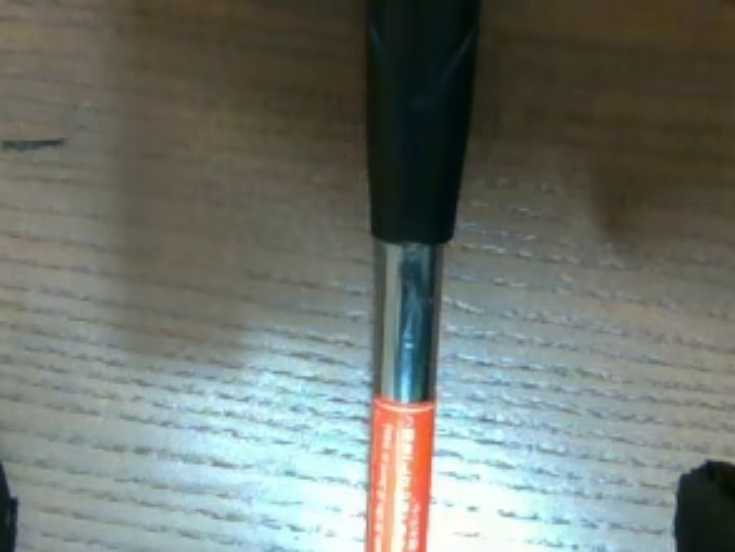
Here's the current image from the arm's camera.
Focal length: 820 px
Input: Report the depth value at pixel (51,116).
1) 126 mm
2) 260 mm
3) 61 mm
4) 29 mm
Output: 1
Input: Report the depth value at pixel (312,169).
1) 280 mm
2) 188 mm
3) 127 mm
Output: 3
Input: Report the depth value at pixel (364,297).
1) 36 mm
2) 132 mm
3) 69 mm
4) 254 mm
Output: 2
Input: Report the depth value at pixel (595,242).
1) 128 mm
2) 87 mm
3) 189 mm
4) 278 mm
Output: 1
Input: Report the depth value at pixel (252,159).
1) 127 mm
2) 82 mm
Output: 1
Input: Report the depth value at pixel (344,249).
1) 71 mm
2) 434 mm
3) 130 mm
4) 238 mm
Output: 3
